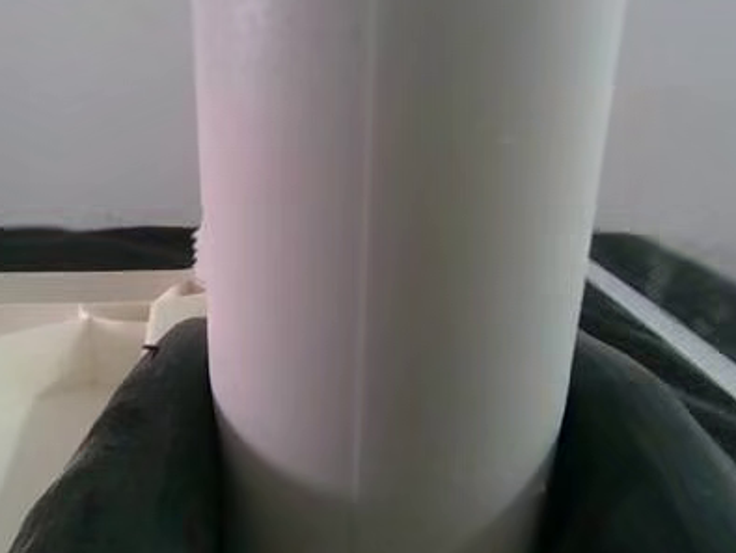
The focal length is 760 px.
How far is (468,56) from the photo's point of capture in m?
0.06

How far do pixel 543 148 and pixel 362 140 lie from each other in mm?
14

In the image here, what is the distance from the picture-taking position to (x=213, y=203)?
0.07 metres

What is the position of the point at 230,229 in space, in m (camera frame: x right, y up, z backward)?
(-0.012, 0.004, -0.064)

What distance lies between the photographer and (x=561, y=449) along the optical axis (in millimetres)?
72

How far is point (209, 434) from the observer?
0.07 m

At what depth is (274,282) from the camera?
0.06m

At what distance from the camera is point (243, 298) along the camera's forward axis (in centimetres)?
6.3

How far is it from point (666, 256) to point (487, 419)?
0.51 m

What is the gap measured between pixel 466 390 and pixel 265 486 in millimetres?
21

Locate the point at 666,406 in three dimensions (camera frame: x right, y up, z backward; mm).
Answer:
(26, -12, -69)

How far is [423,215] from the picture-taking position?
5.8cm

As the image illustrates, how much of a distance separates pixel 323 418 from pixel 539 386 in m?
0.02

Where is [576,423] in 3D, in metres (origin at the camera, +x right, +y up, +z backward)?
(0.019, -0.014, -0.071)

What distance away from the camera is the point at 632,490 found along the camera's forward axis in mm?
63

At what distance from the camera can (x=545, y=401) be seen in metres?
0.07
